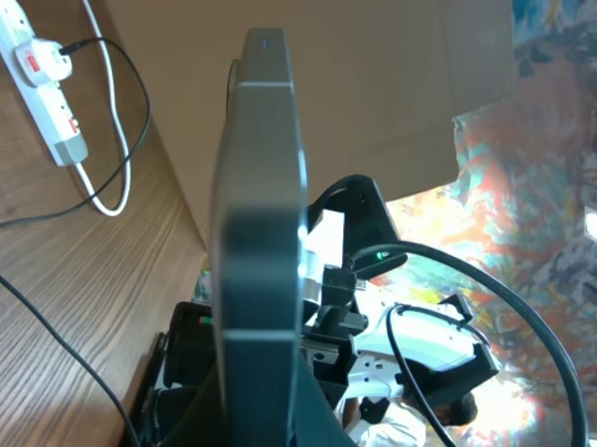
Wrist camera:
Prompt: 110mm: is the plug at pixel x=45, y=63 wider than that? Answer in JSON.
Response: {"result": false}

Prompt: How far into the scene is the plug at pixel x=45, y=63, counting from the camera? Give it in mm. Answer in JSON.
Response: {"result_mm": 464}

